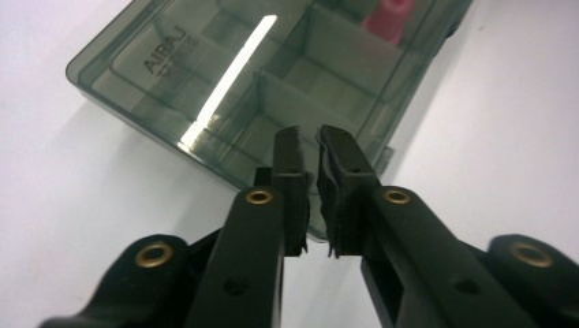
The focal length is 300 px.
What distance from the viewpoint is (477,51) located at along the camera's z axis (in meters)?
0.203

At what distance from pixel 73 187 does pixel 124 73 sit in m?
0.072

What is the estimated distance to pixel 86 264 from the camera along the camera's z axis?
144 millimetres

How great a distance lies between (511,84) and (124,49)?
9.15 inches

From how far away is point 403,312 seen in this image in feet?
0.200

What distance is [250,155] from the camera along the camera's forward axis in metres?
0.164

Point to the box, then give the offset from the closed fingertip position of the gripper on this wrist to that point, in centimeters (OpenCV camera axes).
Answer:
[206, 89], offset (-4.7, -3.9, 1.8)

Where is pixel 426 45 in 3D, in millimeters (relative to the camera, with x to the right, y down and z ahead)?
(67, -57, 141)

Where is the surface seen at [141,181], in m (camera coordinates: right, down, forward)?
(-0.079, 0.010, 0.159)

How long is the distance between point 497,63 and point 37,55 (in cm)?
29.5

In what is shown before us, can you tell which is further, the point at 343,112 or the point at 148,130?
the point at 343,112

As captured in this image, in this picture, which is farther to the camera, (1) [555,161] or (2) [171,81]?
(1) [555,161]

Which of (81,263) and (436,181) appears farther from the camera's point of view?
(436,181)

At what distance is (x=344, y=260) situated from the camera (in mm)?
154

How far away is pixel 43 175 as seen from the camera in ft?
0.509

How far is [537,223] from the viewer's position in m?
0.168

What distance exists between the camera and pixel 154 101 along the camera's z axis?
12.6 centimetres

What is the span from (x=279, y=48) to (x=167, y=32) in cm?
5.4
